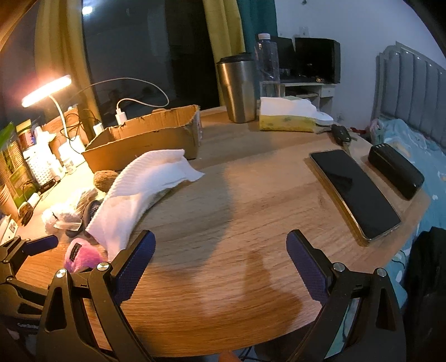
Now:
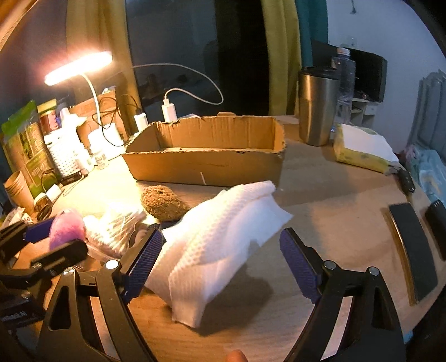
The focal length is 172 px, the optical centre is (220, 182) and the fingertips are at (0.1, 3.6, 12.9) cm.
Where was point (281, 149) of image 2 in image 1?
[187, 123]
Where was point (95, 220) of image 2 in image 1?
[61, 204]
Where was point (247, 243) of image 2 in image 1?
[156, 185]
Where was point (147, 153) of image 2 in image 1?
[97, 147]
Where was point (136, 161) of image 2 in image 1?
[92, 156]
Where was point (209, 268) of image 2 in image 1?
[125, 205]
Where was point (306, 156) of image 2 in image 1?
[232, 132]
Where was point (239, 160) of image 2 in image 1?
[157, 138]
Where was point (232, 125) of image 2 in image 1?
[164, 118]
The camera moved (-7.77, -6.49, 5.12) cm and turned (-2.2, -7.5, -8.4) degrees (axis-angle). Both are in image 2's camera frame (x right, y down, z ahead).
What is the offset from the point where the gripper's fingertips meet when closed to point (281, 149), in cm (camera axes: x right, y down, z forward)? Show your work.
In image 1: (187, 123)
Lens distortion: too large to triangulate
Estimated depth ≈ 20.2 cm
Right of the camera ≈ 7.6 cm
Down from the camera ≈ -4.1 cm
From the fingertips = (right, down, depth) - fingertips = (7.6, -4.1, 20.2) - (0.1, 3.6, 12.9) = (7.5, -7.7, 7.3) cm
Is that point where the fingertips would close? no
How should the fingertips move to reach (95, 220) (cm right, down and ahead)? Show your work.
In image 1: (61, 204)
Lens distortion: too large to triangulate
Estimated depth ≈ 19.9 cm
Right of the camera ≈ -18.3 cm
Down from the camera ≈ 5.7 cm
From the fingertips = (right, down, depth) - fingertips = (-18.3, 5.7, 19.9) - (0.1, 3.6, 12.9) = (-18.4, 2.1, 7.0) cm
Is that point where the fingertips would close? no
